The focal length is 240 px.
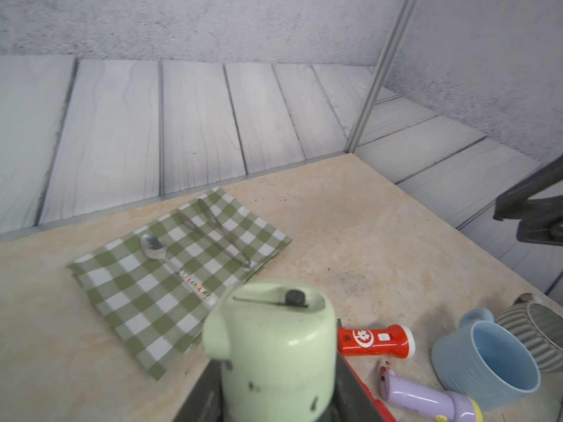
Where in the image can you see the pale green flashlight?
(275, 351)

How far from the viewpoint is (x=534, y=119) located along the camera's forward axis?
548mm

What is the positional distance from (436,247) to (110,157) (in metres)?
0.736

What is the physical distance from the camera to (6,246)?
0.362 m

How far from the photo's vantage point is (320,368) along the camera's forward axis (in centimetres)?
6.5

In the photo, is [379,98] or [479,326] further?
[379,98]

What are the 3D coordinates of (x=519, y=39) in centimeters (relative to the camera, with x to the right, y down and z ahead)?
(49.7, -33.7, 54.0)

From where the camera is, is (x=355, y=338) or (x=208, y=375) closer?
(x=208, y=375)

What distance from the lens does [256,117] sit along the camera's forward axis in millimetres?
588

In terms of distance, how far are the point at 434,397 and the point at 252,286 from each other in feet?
1.259

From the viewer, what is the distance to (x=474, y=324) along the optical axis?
35.7 centimetres

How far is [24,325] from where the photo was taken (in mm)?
292

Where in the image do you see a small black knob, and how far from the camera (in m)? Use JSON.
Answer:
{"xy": [295, 298], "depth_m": 0.072}

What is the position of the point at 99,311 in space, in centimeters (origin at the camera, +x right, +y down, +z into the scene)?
(-25.6, 13.3, 31.2)

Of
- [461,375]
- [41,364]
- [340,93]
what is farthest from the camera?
[340,93]

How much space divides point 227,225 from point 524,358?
504mm

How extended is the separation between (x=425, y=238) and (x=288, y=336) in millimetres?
663

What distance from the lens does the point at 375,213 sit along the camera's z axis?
64.1cm

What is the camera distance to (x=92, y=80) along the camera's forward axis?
1.182 ft
